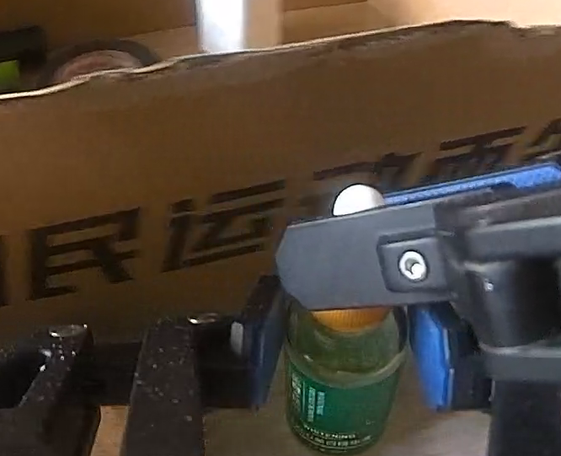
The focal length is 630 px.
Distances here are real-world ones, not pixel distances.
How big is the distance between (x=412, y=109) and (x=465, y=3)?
15.0cm

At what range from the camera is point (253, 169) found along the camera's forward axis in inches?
6.64

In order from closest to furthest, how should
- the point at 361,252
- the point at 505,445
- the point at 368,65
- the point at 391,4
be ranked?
the point at 505,445
the point at 361,252
the point at 368,65
the point at 391,4

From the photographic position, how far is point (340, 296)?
4.19 inches

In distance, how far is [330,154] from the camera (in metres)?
0.174

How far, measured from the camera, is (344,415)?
0.460ft

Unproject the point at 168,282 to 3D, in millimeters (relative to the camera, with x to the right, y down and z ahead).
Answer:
(-35, 17, 194)

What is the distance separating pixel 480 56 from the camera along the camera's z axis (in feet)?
0.536

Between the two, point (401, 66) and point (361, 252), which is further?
point (401, 66)

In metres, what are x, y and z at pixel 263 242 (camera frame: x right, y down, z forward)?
(-0.005, 0.004, 0.195)

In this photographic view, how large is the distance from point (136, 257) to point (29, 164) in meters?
0.047

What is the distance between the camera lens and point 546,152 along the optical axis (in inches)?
8.29

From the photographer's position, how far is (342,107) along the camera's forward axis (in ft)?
0.533

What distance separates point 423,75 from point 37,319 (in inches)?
5.37

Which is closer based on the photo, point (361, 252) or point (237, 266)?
point (361, 252)

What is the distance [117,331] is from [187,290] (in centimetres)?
2.9

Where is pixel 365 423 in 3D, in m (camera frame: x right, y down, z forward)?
(0.019, 0.047, 0.144)

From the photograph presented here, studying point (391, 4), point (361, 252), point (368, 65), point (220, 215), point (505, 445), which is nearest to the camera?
point (505, 445)

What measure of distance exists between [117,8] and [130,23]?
0.040 feet

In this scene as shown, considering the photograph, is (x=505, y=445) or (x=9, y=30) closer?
(x=505, y=445)

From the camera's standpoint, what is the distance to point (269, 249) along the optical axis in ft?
0.649

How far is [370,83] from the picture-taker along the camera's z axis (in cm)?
15.9
